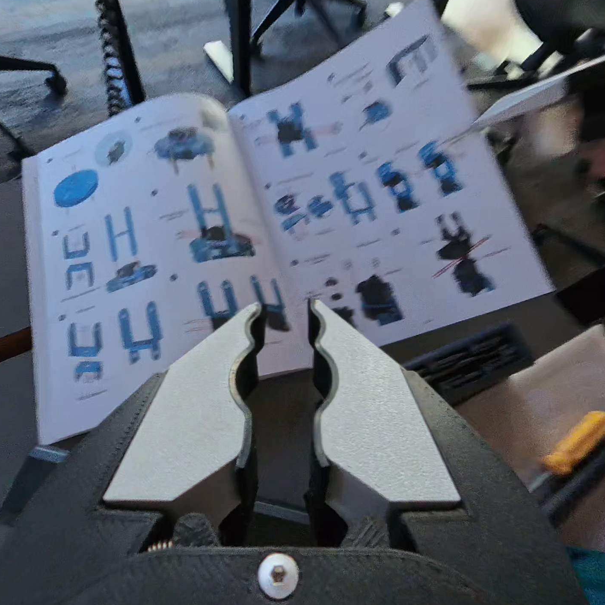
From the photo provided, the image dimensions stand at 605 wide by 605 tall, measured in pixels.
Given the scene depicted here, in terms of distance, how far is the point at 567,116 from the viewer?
300 millimetres

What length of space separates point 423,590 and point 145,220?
1.030ft

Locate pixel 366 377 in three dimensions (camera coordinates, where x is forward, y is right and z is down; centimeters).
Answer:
(9.2, 1.7, 2.1)

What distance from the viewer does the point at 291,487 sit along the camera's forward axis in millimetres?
233

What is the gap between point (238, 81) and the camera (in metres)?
1.49

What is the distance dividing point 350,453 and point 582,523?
295 mm

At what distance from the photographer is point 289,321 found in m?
0.29

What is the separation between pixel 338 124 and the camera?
364mm

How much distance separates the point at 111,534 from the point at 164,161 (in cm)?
33.0

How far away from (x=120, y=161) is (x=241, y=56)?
135.9 cm

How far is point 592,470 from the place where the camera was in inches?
9.97

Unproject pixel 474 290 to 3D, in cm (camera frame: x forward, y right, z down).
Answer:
(32.7, 15.7, -0.8)

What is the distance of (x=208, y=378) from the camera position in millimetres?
91

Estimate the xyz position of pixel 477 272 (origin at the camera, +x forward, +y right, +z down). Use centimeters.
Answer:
(32.9, 16.0, -2.4)

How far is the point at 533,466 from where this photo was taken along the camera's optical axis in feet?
0.86

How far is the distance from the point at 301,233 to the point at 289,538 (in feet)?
0.81

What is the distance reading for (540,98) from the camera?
0.29 m
